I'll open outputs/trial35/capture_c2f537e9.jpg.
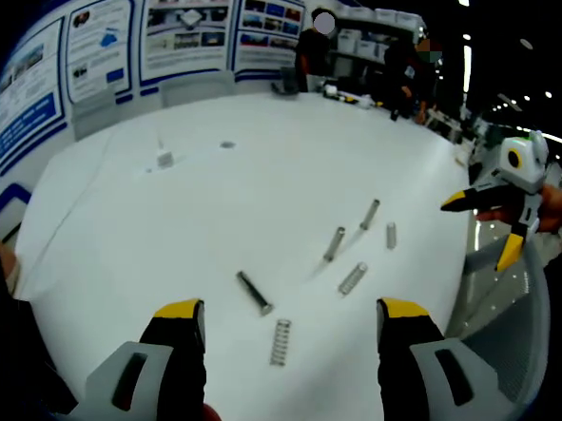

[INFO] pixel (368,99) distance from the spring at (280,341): 146.6 cm.
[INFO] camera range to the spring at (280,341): 18.4 cm.
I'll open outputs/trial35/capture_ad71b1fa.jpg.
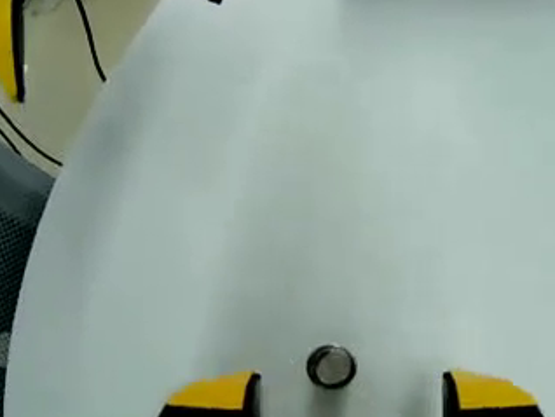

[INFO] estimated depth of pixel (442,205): 17.9 cm.
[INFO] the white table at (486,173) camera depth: 18.2 cm.
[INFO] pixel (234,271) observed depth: 18.5 cm.
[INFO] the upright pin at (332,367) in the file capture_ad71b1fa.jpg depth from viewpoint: 10.4 cm.
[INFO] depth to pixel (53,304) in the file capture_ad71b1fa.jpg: 19.5 cm.
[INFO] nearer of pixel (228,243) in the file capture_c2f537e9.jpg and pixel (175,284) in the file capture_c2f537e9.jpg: Pixel (175,284) in the file capture_c2f537e9.jpg.
